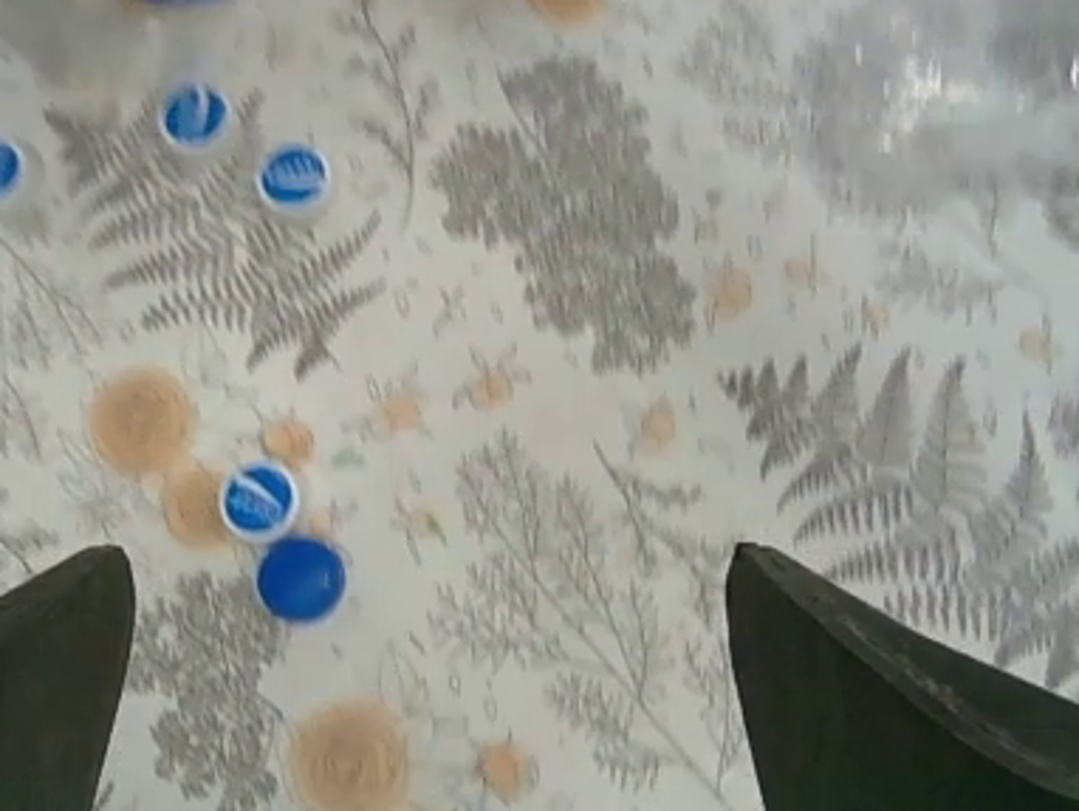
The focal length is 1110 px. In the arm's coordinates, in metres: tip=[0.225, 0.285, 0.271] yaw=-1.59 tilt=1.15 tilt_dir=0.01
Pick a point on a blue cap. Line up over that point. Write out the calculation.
Blue cap: pixel (303, 577)
Where the gripper would land: (478, 675)
Error right in the image ≈ -0.062 m
Error up in the image ≈ 0.034 m
Image right, in the arm's axes = (cos(yaw), sin(yaw)) = (cos(-1.59), sin(-1.59)) = (-0.019, -1.000)
Image up, in the arm's axes = (-sin(yaw), cos(yaw)) = (1.000, -0.019)
Move = error right × image right + error up × image up = -0.062 × (-0.019, -1.000) + 0.034 × (1.000, -0.019) = (0.035, 0.061) m
Goal = tip + move = (0.225, 0.285) + (0.035, 0.061) = (0.260, 0.346) m
Length of the move = √(0.035² + 0.061²) = 0.070 m
Lined up already (within 0.02 m)? 0.070 ≥ 0.02, so no
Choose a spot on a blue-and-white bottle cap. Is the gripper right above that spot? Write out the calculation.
Blue-and-white bottle cap: pixel (258, 498)
Where the gripper would land: (478, 675)
Error right in the image ≈ -0.077 m
Error up in the image ≈ 0.060 m
Image right, in the arm's axes = (cos(yaw), sin(yaw)) = (cos(-1.59), sin(-1.59)) = (-0.019, -1.000)
Image up, in the arm's axes = (-sin(yaw), cos(yaw)) = (1.000, -0.019)
Move = error right × image right + error up × image up = -0.077 × (-0.019, -1.000) + 0.060 × (1.000, -0.019) = (0.061, 0.076) m
Goal = tip + move = (0.225, 0.285) + (0.061, 0.076) = (0.286, 0.361) m
Length of the move = √(0.061² + 0.076²) = 0.097 m
Lined up (within 0.02 m)? 0.097 ≥ 0.02, so no
